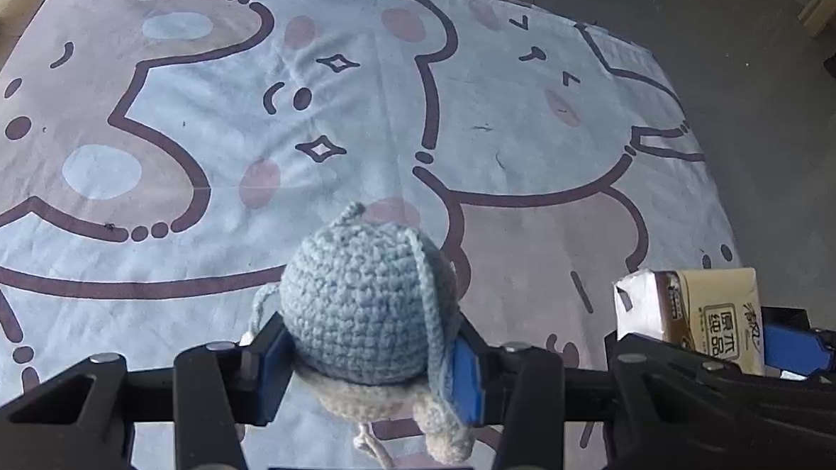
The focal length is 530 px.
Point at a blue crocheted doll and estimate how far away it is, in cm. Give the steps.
Pixel: (369, 296)
Opposite edges: (300, 244), (453, 408)
Apparent size = sqrt((453 - 300)^2 + (408 - 244)^2) = 224 px
Actual size ≈ 5.6 cm
Depth = focal length * actual size / apparent size = 530 * 5.6 / 224 = 13.2 cm
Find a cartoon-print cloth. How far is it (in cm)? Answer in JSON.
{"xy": [184, 114], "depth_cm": 39.4}
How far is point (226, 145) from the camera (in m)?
0.386
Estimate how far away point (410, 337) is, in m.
0.121
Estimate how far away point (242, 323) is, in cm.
31.7
